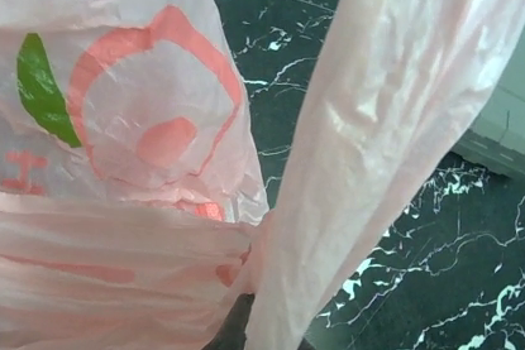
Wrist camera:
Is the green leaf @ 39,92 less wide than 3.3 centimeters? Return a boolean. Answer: true
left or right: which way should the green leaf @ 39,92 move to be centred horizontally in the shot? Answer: right
